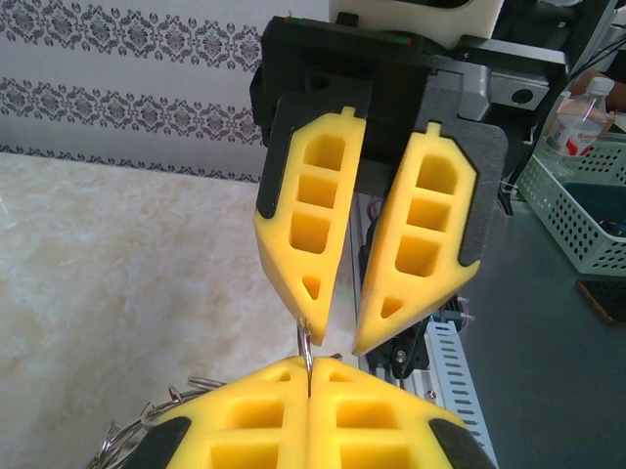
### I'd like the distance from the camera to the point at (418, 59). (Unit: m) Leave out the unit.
0.116

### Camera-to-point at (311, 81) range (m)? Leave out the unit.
0.120

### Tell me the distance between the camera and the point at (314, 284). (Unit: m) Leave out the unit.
0.105

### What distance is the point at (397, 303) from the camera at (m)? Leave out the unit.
0.103

